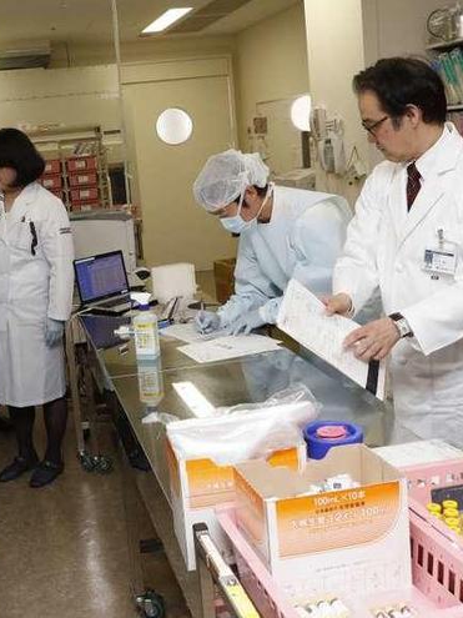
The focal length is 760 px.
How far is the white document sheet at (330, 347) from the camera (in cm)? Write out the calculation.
Opposite edges: (281, 300), (386, 374)
Physical span ≈ 29.8 cm
Span in the image = √((386 - 281)² + (374 - 300)²) = 128 px
Depth = focal length · physical span / span in the image = 760 · 29.8 / 128 = 176.9 cm
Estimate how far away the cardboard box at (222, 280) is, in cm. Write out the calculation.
Opposite edges: (225, 258), (222, 303)
Physical span ≈ 34.3 cm
Span in the image = √((225 - 222)² + (303 - 258)²) = 45 px
Depth = focal length · physical span / span in the image = 760 · 34.3 / 45 = 579.3 cm
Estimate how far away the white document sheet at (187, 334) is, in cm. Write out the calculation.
Opposite edges: (159, 331), (222, 335)
Physical span ≈ 23.4 cm
Span in the image = √((222 - 159)² + (335 - 331)²) = 63 px
Depth = focal length · physical span / span in the image = 760 · 23.4 / 63 = 282.3 cm
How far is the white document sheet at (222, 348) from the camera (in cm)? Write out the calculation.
Opposite edges: (184, 355), (275, 339)
Physical span ≈ 30.4 cm
Span in the image = √((275 - 184)² + (355 - 339)²) = 92 px
Depth = focal length · physical span / span in the image = 760 · 30.4 / 92 = 251.1 cm
